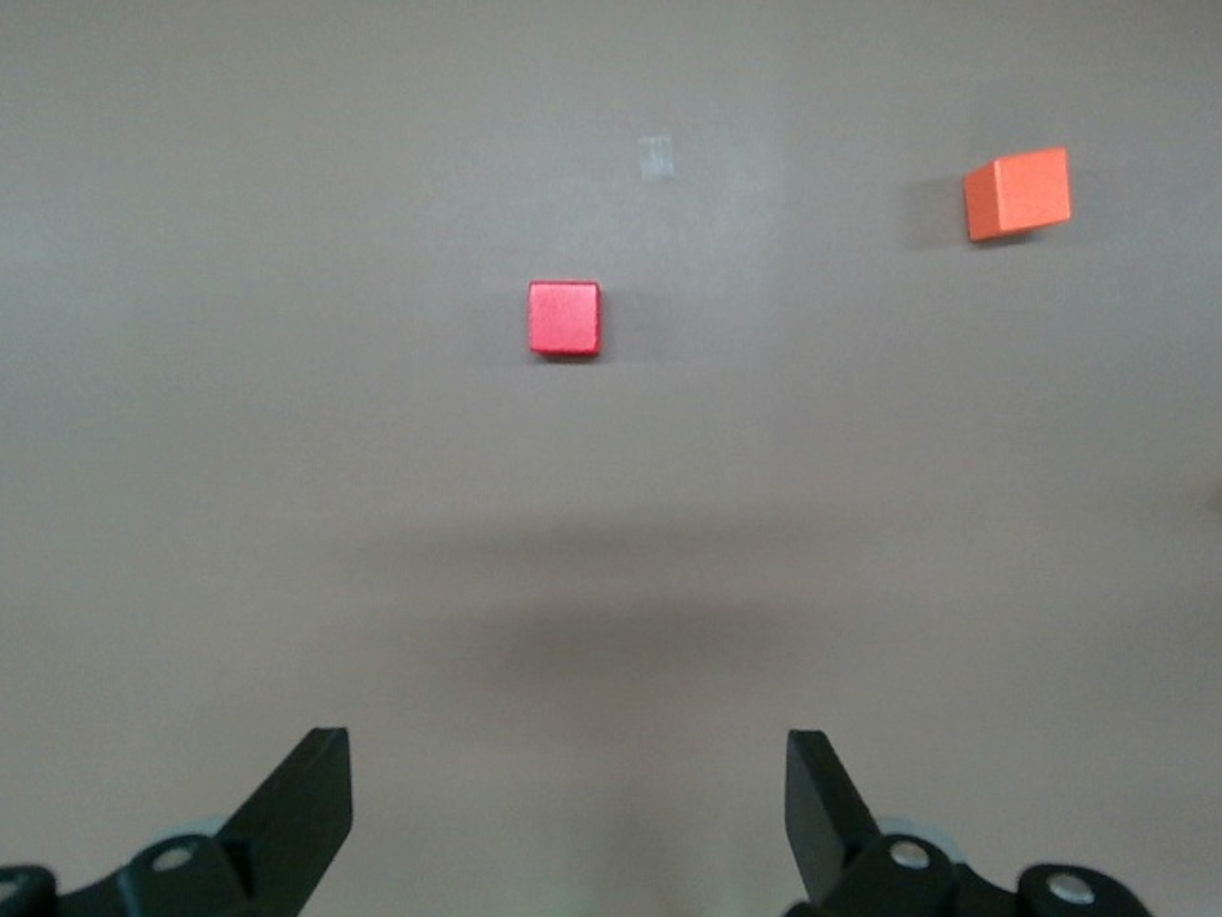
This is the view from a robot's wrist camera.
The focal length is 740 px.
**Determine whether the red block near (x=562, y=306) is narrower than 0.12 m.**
yes

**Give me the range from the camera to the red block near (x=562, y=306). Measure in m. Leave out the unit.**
0.513

